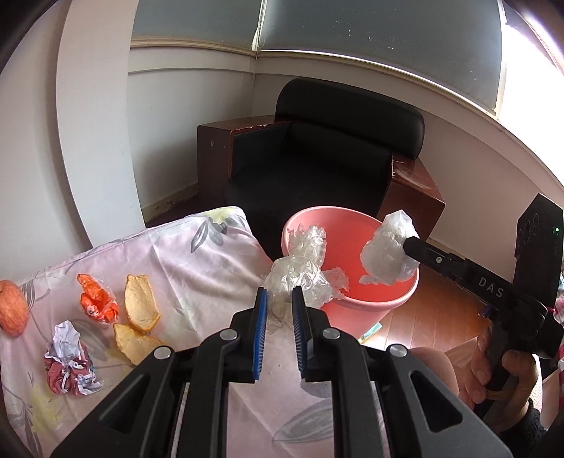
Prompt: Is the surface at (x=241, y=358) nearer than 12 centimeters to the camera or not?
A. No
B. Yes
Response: B.

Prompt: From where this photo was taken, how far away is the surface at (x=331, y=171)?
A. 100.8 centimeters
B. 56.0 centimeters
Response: A.

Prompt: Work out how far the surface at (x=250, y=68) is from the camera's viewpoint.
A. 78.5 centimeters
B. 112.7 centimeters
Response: B.

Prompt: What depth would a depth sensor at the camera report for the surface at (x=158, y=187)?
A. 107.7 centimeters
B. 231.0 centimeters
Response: A.

